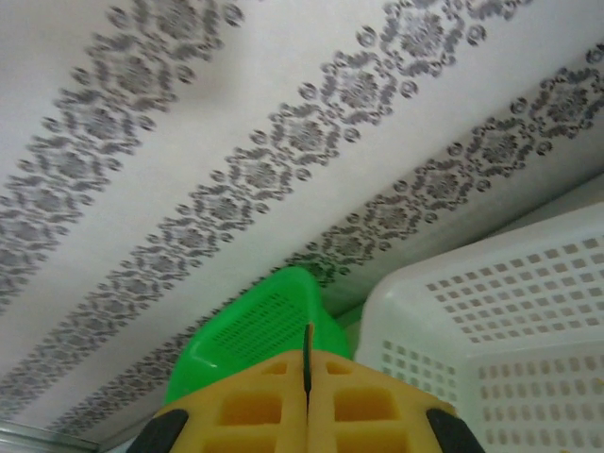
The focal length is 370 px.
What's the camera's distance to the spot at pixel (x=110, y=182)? 36.0 cm
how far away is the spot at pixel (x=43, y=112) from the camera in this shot 31.1 cm
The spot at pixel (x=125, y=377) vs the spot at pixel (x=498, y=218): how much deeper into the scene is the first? 23.6 cm
